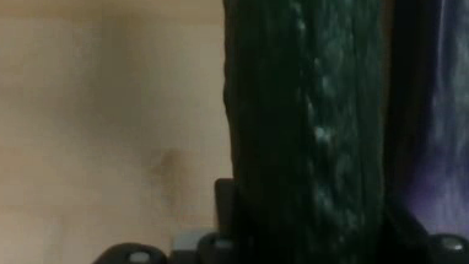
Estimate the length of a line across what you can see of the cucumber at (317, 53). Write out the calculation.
Physical span ≈ 3.1 cm
Edge pixels: (225, 53), (382, 53)
Apparent span = 382 - 225 = 157 px
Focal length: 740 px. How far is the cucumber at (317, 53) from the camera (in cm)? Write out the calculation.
Depth = focal length * physical span / apparent span = 740 * 3.1 / 157 = 14.6 cm
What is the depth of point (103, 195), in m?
0.269
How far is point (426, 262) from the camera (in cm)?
12.9
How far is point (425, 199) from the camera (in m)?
0.245
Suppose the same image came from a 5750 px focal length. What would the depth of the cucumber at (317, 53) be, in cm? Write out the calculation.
Depth = focal length * physical span / apparent span = 5750 * 3.1 / 157 = 113.5 cm
